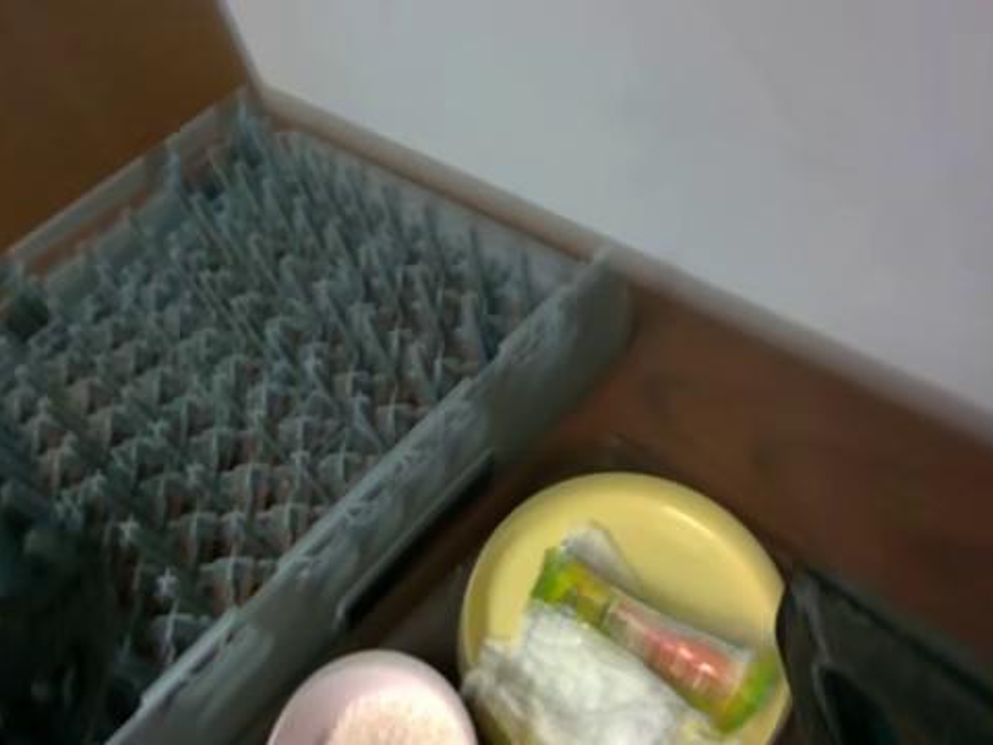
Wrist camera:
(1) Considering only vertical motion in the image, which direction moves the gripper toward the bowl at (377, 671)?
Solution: Down
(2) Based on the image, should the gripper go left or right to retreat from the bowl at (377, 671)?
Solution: Right
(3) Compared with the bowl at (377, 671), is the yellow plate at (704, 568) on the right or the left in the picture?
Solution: Right
